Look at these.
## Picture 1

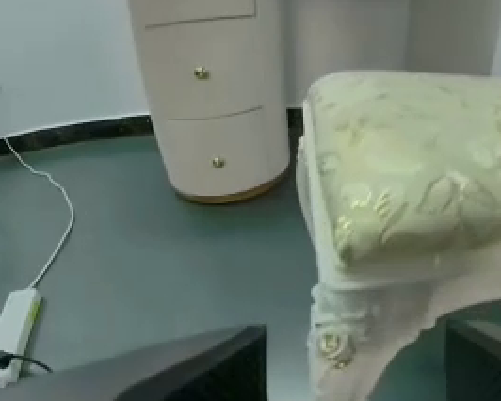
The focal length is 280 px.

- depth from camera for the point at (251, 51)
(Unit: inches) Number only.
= 24.2
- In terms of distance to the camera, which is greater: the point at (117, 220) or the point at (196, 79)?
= point at (117, 220)
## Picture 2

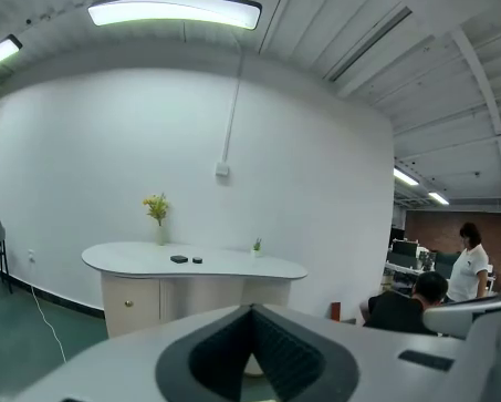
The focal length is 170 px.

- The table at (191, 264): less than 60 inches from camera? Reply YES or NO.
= YES
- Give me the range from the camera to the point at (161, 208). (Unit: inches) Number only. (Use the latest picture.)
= 38.1
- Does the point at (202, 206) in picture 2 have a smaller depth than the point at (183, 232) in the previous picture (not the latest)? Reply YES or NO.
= NO
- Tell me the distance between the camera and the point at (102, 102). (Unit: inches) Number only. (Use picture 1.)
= 51.0
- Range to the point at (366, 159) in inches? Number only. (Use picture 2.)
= 60.9
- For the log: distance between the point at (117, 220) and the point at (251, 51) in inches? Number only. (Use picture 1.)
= 23.7
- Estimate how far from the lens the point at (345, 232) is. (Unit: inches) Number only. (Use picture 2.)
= 54.9
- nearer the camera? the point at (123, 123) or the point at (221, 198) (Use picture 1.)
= point at (221, 198)
